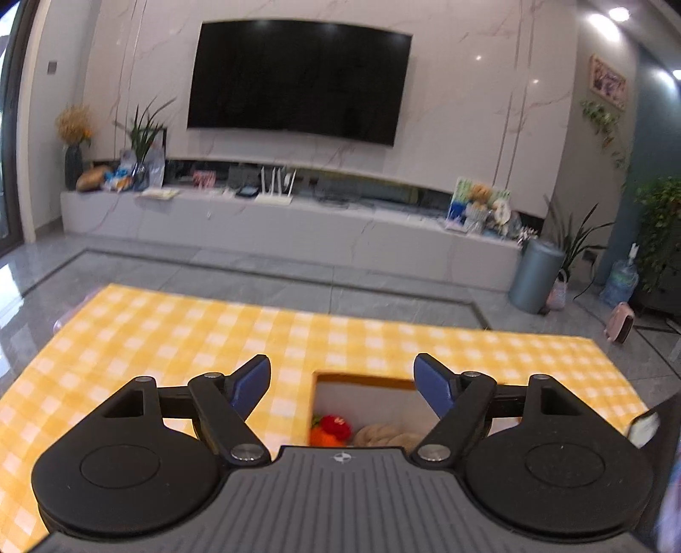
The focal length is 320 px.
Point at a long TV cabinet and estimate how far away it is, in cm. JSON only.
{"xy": [297, 221], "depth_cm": 165.2}
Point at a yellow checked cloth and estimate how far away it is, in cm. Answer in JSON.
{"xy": [170, 332], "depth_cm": 45.7}
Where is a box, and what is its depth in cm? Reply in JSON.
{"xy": [362, 380], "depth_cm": 29.4}
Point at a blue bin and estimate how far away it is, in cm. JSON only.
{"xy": [533, 277], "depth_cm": 156.3}
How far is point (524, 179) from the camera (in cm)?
174.0
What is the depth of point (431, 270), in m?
1.762
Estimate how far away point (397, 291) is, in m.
1.616
